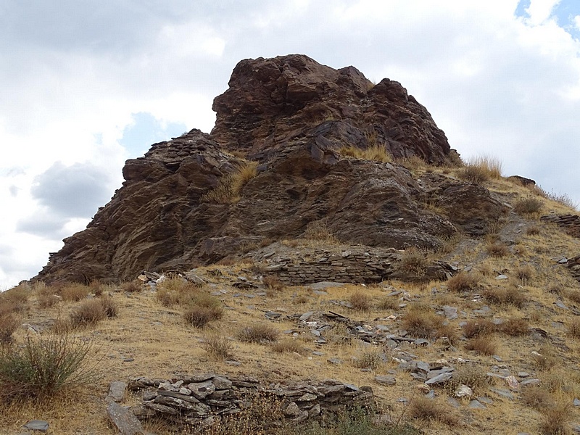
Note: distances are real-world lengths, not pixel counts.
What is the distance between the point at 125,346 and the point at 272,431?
293 cm

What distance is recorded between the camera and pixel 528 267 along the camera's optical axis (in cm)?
1320

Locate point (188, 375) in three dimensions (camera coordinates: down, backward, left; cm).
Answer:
(199, -553, 128)

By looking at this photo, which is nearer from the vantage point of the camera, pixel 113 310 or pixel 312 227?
pixel 113 310

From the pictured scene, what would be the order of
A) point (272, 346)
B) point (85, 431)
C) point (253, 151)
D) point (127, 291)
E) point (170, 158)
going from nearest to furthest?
point (85, 431) → point (272, 346) → point (127, 291) → point (170, 158) → point (253, 151)

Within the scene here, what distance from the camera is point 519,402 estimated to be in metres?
6.75

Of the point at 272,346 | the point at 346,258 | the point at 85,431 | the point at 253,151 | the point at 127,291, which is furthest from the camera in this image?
the point at 253,151

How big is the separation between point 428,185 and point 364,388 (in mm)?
13891

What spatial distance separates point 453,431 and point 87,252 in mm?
16583

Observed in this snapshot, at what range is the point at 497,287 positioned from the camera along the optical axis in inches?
474

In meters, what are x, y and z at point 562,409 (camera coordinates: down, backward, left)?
(2.73, -6.25, -3.87)

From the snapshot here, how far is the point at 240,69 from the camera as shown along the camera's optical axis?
26531 mm

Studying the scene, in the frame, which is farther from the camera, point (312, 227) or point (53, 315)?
point (312, 227)

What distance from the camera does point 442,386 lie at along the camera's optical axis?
6.93 meters

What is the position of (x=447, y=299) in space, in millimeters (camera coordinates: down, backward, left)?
(2105, -11383, -4070)

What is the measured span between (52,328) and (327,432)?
5007 millimetres

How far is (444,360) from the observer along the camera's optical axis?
25.9 feet

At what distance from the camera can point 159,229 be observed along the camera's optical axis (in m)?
17.8

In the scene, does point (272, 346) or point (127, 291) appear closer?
point (272, 346)

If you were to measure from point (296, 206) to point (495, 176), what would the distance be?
11331 millimetres

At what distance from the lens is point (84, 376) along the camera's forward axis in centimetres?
503

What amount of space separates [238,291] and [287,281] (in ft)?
5.71

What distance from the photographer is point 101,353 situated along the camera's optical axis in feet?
20.4
